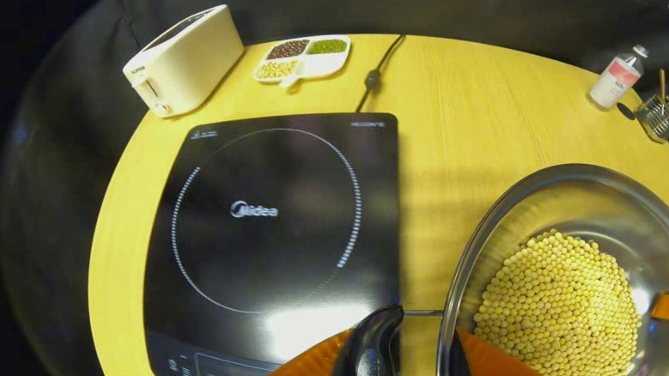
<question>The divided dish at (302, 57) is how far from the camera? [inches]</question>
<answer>About 16.8in</answer>
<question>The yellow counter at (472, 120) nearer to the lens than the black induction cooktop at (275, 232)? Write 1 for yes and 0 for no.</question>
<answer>0</answer>
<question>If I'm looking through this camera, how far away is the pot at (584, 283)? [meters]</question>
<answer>About 0.140m</answer>
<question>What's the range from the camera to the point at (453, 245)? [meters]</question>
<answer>About 0.247m</answer>
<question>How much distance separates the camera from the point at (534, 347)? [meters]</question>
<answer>About 0.126m</answer>
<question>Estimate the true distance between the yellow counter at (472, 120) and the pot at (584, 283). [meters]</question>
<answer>About 0.270m</answer>
